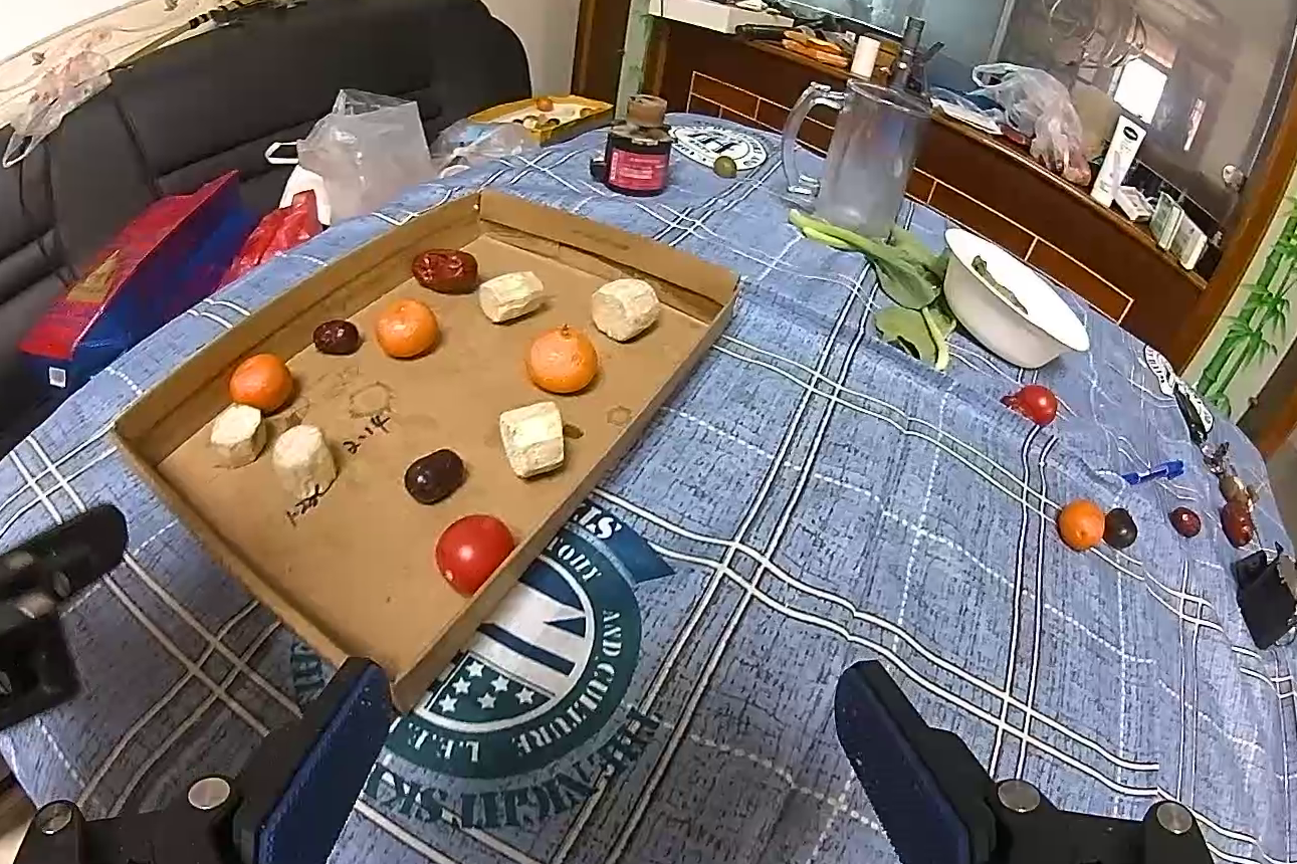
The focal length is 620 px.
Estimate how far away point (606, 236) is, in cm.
37.6
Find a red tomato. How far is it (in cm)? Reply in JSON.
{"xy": [472, 546], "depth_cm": 22.3}
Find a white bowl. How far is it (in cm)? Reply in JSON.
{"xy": [1031, 337], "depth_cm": 37.4}
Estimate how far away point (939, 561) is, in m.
0.280
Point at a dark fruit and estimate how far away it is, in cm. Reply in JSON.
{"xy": [433, 477], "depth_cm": 25.3}
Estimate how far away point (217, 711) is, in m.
0.187
